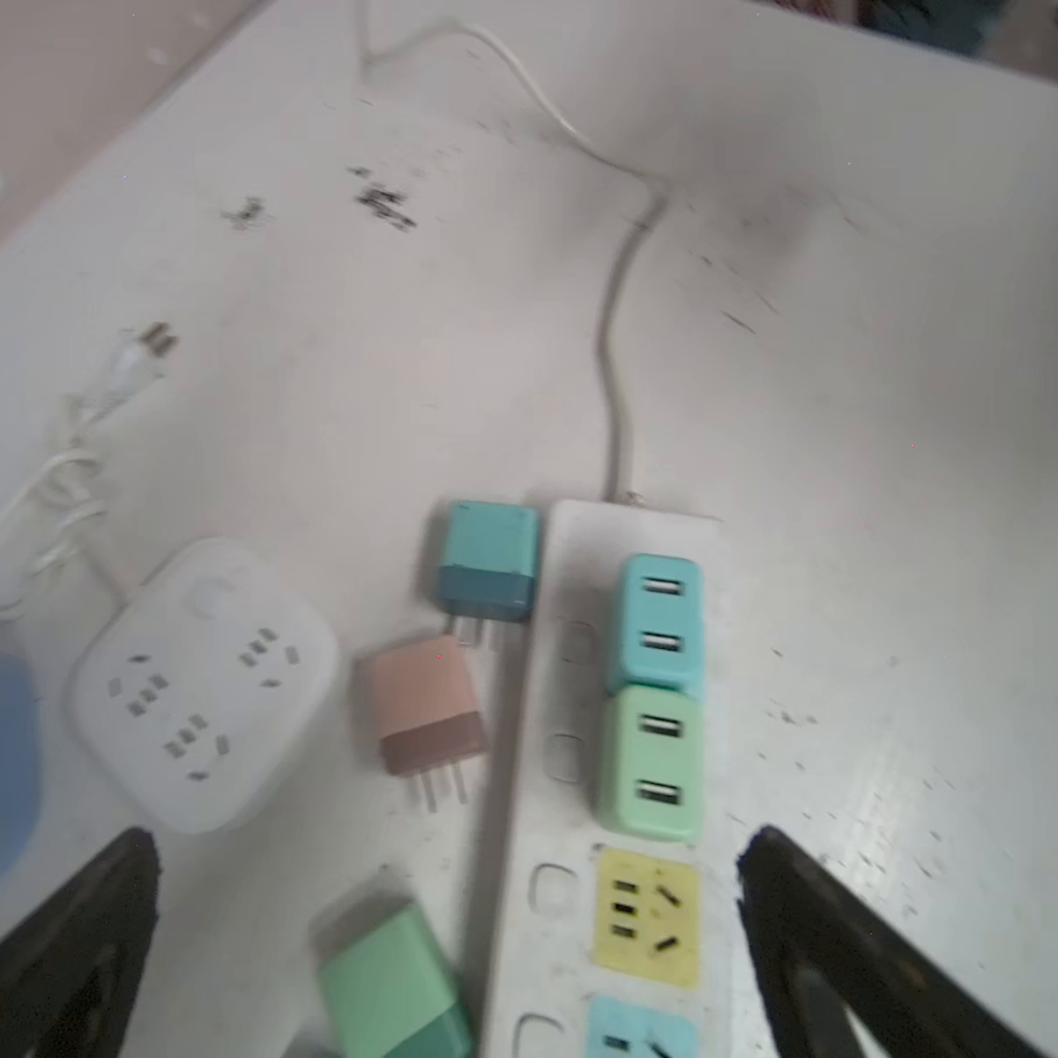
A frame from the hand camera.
Prompt: Suppose each object is pasted where the other one was. Is the teal plug located at 658,623 now to the right or left of the white cube socket located at 208,681?
A: left
B: right
Response: A

Prompt: Swiping on a touchscreen showing this image from the white cube socket located at 208,681 straight over to the white power strip, would the swipe go left or right?
A: left
B: right
Response: B

Prompt: If only a small saucer is free to put one down on, which would fit on it more easily, the white cube socket located at 208,681 or the yellow socket located at 644,914?
A: the yellow socket
B: the white cube socket
Response: A

